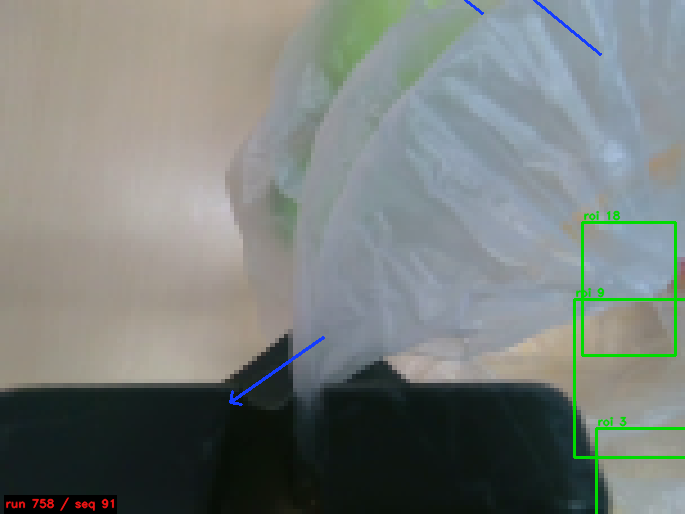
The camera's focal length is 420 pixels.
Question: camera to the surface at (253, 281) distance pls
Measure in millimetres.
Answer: Approximately 248 mm.

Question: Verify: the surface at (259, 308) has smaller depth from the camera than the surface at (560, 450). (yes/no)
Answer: No.

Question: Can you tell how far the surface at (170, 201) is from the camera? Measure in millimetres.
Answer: About 240 mm from the camera.

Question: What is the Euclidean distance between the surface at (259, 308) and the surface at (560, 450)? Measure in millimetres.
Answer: About 227 mm apart.

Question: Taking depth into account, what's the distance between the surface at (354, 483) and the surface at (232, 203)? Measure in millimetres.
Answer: I get 230 mm.

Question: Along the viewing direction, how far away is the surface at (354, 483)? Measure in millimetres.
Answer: Estimated at 31 mm.

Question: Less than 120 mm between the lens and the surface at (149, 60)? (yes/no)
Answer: No.

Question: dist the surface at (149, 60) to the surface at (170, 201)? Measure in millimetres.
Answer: Around 81 mm, point to point.

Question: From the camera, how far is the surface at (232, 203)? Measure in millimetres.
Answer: 245 mm.

